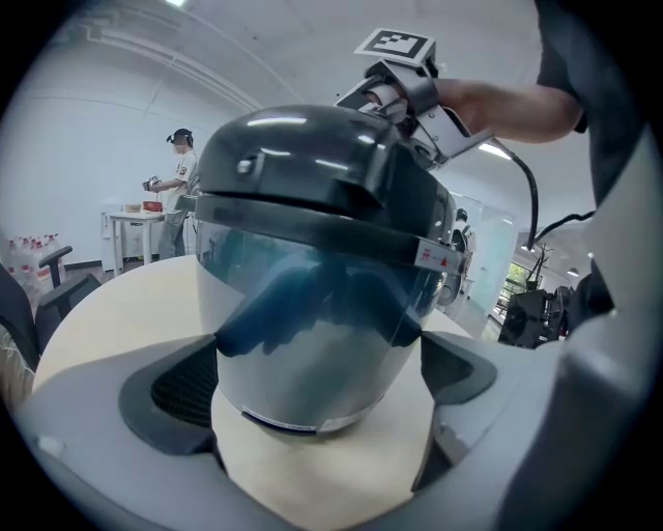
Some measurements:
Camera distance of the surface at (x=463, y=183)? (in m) 2.6 m.
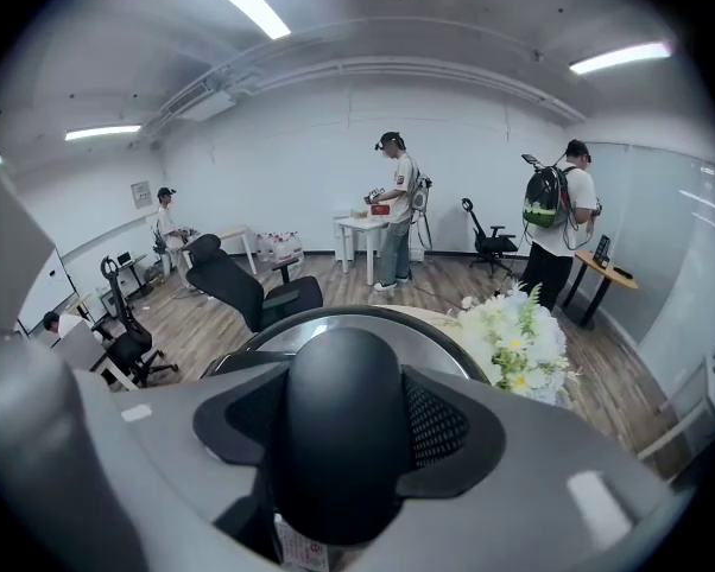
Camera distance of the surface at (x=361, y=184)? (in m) 2.5 m.
